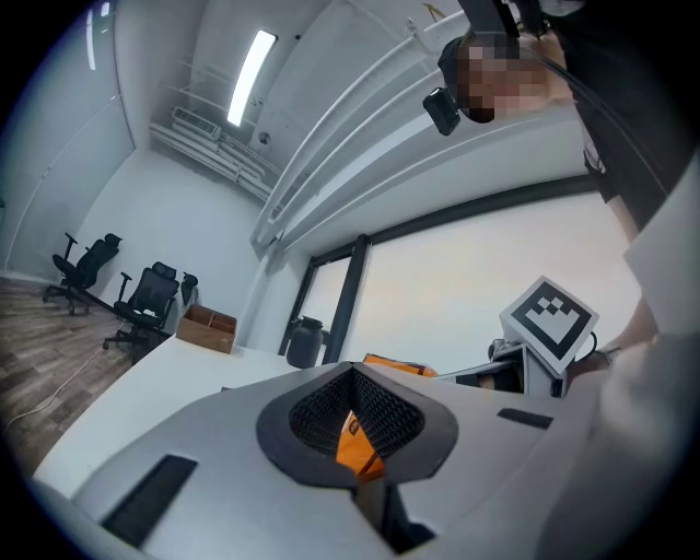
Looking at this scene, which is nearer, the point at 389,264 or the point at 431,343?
the point at 431,343

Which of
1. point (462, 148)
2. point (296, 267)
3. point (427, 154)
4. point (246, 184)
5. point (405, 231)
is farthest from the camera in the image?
point (246, 184)

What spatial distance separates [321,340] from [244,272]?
8.046 ft

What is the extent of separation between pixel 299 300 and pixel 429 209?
1.634 metres

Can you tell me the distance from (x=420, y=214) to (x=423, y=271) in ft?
1.291

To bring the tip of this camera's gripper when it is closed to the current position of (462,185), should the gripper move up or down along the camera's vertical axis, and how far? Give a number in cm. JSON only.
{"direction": "up", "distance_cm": 55.8}

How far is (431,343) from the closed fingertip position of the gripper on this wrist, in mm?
789

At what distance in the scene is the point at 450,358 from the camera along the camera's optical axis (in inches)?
25.57

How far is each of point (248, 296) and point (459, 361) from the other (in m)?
2.444

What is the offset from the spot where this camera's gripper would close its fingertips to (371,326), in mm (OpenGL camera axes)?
(128, -254, -955)

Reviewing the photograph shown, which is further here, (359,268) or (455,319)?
(359,268)

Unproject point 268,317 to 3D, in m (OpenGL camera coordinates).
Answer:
(-0.916, -0.420, -1.707)

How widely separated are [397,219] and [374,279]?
470mm

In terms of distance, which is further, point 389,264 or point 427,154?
point 389,264

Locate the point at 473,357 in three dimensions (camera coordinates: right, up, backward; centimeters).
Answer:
(52.6, -33.2, -57.8)

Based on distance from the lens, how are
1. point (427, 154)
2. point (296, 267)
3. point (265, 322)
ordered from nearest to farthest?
point (427, 154)
point (265, 322)
point (296, 267)

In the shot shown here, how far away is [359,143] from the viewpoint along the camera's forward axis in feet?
2.713

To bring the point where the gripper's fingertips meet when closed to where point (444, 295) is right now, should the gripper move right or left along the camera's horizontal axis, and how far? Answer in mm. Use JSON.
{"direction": "right", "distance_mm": 479}

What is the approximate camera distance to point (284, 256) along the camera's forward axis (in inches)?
86.02

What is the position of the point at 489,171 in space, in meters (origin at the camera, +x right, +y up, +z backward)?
(0.674, 0.531, -0.573)

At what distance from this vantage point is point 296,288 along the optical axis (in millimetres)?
1957

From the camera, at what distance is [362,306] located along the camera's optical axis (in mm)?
1195

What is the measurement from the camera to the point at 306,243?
1.793m

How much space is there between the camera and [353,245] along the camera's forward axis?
1485 mm

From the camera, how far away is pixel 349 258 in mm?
1557

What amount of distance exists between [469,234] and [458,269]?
0.221 m

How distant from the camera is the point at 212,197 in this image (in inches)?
83.44
